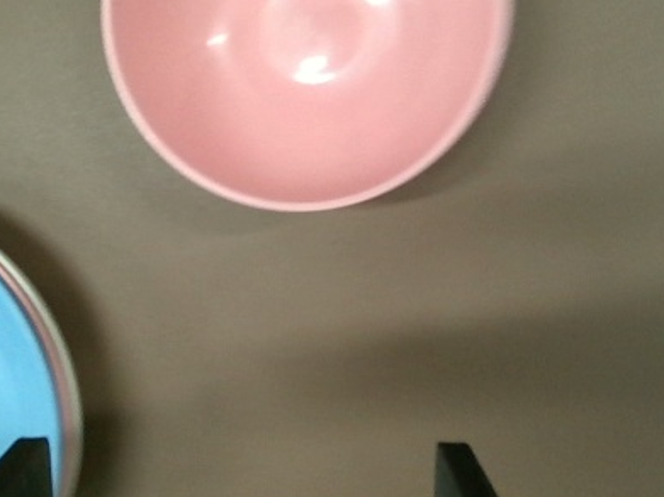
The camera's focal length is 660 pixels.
Checking: how far is the point at 498,457 from the point at 157,184?
(A) 0.367 meters (B) 0.094 meters (C) 0.728 meters (D) 0.186 meters
D
Not the pixel distance, the real one: how far is the point at 481,143 from the point at 78,107?
(A) 0.087 meters (B) 0.171 meters
B
So how far is the point at 225,250 from the point at 440,306?
(A) 0.094 meters (B) 0.189 meters (C) 0.047 meters
A
How far into the scene is the point at 440,306, counting from the camera?
(A) 0.580 meters (B) 1.214 meters (C) 0.277 meters (D) 2.543 meters
C
What depth does the camera see the point at 225,250 at?
(A) 0.179 meters (B) 0.281 meters (C) 0.114 meters
B
How far back from the lens is the point at 498,457?
(A) 0.202 meters (B) 0.284 meters (C) 0.399 meters
B
Find the distance between the point at 157,184 and the camera.
(A) 0.279 meters (B) 0.610 meters
A
